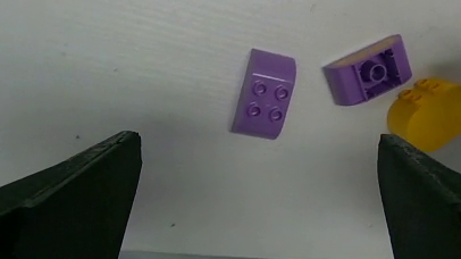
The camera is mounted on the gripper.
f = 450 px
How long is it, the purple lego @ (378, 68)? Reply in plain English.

It's about 61 millimeters long.

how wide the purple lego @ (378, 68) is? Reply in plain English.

The purple lego @ (378, 68): about 36 millimeters.

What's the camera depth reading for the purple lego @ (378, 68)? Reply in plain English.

I'd estimate 328 millimeters.

